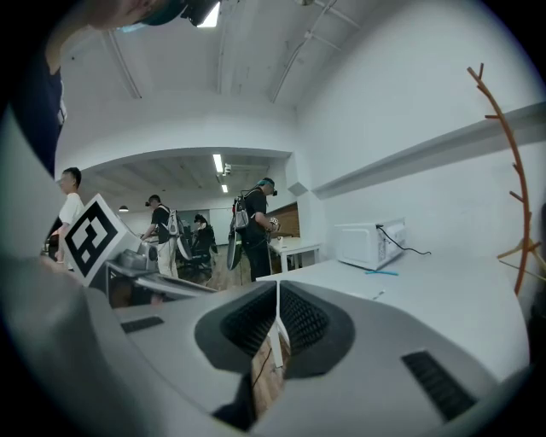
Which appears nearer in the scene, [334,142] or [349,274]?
[349,274]

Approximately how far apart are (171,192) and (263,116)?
5307mm

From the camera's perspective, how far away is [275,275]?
70.7 centimetres

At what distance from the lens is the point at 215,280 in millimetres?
2256

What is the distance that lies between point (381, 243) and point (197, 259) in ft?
9.863

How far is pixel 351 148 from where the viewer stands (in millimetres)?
1048

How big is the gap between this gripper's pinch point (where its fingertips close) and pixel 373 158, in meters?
1.235

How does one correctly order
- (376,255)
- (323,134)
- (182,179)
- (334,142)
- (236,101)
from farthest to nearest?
(182,179), (236,101), (323,134), (334,142), (376,255)

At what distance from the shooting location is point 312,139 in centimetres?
160.4

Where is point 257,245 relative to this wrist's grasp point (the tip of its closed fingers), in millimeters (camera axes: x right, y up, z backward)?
(-202, -262, -1324)

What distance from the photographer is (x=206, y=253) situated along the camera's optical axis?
98.83 inches

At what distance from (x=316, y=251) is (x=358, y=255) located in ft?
3.576

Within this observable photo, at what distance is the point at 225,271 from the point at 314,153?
2.936m

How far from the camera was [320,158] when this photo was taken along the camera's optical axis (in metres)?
1.510

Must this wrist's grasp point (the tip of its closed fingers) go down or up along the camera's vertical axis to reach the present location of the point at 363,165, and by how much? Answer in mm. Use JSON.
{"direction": "up", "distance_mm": 519}

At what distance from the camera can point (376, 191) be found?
99.3cm

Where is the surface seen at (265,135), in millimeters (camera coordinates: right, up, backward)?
(-147, 1227, -1723)

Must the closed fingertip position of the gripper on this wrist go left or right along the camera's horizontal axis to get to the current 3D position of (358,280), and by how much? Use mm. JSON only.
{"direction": "right", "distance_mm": 390}

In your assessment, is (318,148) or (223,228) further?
(223,228)

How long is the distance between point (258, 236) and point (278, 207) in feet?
6.030

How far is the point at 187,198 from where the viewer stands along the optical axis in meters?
4.919

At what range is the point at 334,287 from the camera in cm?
49.0

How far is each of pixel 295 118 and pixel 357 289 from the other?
2.516 m

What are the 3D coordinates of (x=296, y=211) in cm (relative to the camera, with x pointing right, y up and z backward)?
(42.2, 13.0, -257.9)

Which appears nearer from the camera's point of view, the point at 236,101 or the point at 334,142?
the point at 334,142

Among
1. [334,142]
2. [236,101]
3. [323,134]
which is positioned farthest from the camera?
[236,101]

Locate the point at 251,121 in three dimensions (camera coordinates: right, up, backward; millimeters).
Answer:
(-369, 1456, -1670)
